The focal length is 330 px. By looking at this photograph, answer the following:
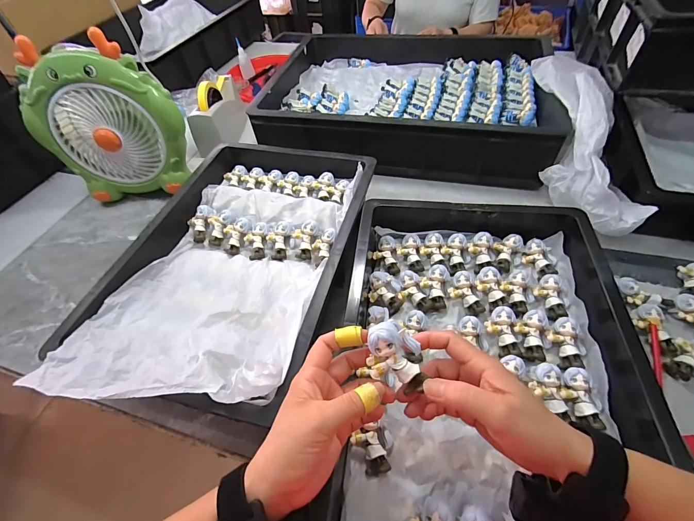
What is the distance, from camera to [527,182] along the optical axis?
596 millimetres

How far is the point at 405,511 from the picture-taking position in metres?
0.311

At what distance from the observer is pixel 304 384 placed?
25.6 cm

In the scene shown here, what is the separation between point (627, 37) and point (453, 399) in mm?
705

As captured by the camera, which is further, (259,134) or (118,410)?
(259,134)

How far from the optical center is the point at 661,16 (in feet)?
1.550

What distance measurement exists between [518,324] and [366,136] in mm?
421

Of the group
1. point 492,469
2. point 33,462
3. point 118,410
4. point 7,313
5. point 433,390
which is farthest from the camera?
point 33,462

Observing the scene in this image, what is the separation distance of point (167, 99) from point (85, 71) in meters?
0.113

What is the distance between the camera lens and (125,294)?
0.448 metres

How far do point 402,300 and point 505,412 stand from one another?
8.74 inches

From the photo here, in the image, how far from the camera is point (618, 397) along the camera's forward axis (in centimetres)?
34.6

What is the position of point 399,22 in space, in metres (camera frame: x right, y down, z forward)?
(0.182, -0.825, 1.136)

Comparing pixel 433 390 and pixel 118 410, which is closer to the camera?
pixel 433 390

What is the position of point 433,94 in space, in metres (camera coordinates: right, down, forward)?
(0.186, -0.355, 0.698)

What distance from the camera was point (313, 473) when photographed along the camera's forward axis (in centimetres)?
23.4

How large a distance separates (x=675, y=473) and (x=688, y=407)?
21.2 centimetres

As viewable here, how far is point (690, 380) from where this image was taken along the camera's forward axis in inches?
14.57

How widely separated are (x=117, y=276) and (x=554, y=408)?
559 mm

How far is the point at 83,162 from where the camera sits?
61.9cm

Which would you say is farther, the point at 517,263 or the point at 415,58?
the point at 415,58

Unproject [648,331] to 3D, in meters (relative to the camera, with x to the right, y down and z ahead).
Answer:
(0.372, 0.087, 0.403)

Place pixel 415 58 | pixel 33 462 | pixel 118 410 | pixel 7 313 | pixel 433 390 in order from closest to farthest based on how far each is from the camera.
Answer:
pixel 433 390, pixel 118 410, pixel 7 313, pixel 415 58, pixel 33 462
